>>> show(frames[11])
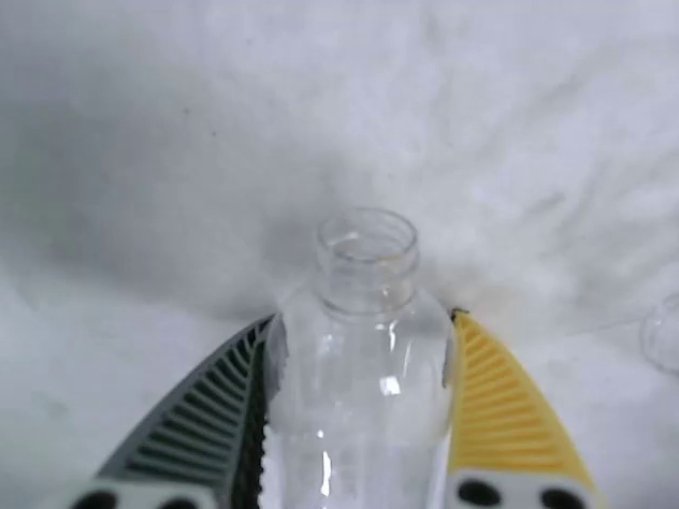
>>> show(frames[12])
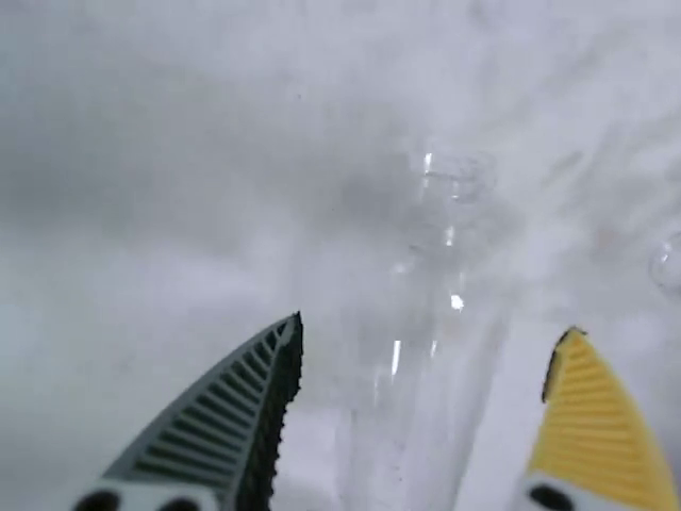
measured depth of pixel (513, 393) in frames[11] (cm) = 12.2
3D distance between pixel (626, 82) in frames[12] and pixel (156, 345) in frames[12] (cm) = 15.0
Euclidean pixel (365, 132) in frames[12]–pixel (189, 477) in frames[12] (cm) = 8.5
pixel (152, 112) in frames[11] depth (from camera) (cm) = 9.5
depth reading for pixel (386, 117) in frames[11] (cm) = 9.5
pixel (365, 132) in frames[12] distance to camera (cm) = 12.1
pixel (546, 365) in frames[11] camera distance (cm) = 13.3
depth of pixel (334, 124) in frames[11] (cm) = 9.6
